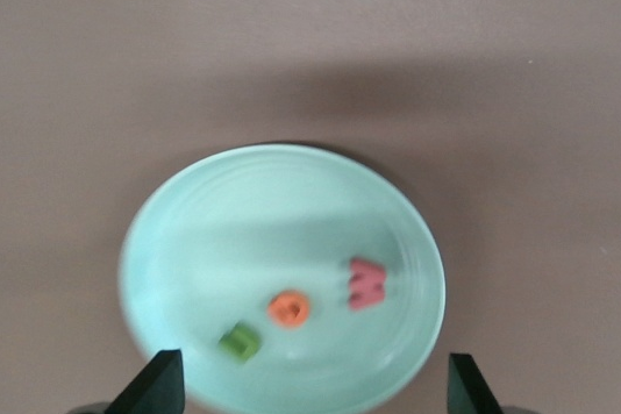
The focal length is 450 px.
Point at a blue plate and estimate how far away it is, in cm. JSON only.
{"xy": [255, 222], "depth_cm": 28.5}
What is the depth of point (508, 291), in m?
0.30
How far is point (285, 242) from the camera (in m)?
0.29
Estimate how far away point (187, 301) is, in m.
0.30
